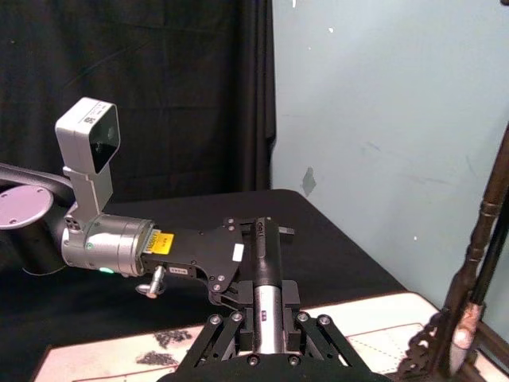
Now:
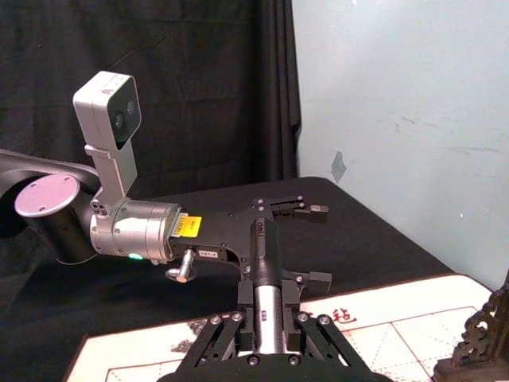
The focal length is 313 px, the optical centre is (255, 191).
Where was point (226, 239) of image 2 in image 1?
[196, 258]
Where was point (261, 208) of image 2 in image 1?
[231, 228]
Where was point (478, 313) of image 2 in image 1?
[420, 332]
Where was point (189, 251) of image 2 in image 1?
[160, 267]
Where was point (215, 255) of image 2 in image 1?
[185, 272]
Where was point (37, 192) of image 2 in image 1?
[8, 203]
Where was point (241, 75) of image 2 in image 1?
[220, 85]
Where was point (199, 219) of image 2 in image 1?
[171, 236]
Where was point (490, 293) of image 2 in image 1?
[434, 312]
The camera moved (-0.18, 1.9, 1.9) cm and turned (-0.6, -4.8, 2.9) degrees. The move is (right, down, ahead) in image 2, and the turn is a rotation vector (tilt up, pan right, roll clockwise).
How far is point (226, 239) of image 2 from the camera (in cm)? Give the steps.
In image 1: (196, 258)
Lens distortion: small
Without the rotation = (196, 258) rotated by (0.6, 4.8, -2.9) degrees = (226, 256)
Disparity in y = 256 - 239 = 17 px
Pixels from centre = 256 - 191 = 65 px
Depth = (focal length · move down - pixels from centre · move ahead) / disparity = (313 · 1.9 - 65 · 1.9) / 17 = (594.7 - 123.5) / 17 = 471.2 / 17 = 27.7 cm
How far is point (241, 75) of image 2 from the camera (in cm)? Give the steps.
In image 1: (220, 85)
Lens distortion: small
Without the rotation = (220, 85) rotated by (0.6, 4.8, -2.9) degrees = (241, 83)
Disparity in y = 83 - 75 = 8 px, too small to triangulate
Depth by eye ≈ 87.1 cm
